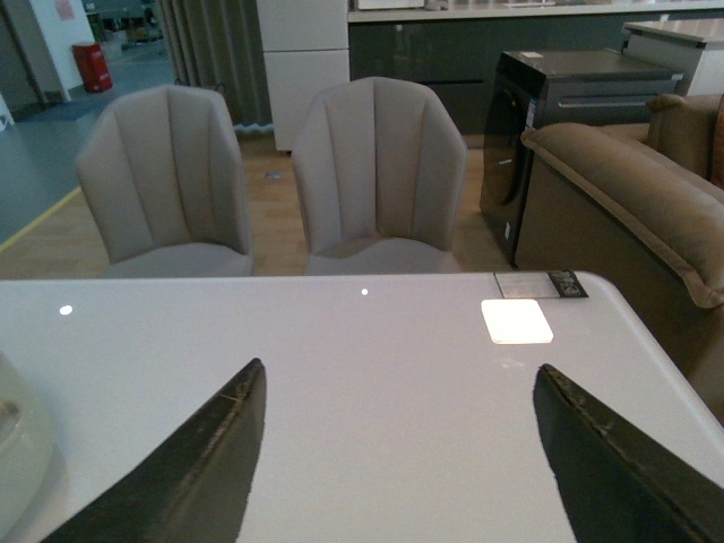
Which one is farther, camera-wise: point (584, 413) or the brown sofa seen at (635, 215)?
the brown sofa seen at (635, 215)

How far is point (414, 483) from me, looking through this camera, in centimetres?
44.7cm

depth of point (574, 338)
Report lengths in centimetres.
63.7cm

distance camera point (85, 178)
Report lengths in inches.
46.1in

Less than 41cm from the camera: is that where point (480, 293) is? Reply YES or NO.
NO

